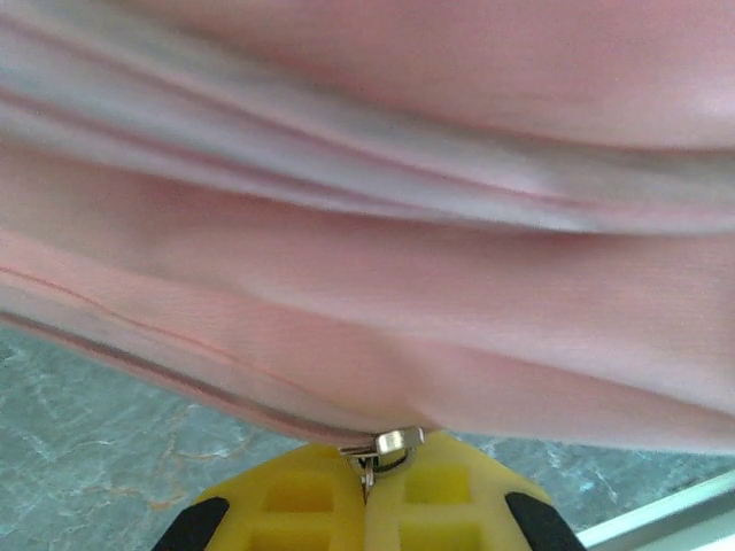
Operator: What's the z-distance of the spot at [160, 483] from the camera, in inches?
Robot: 6.3 in
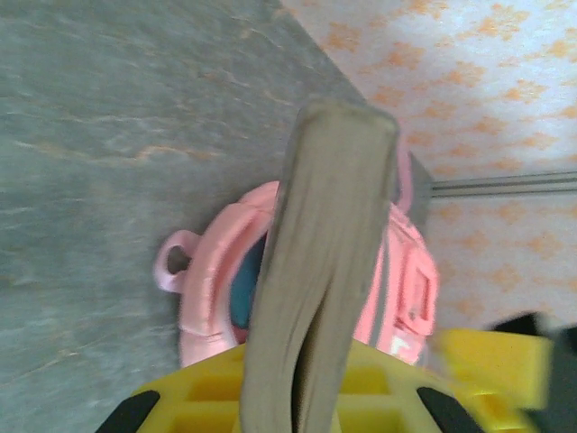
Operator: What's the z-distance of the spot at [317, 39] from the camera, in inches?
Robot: 20.4 in
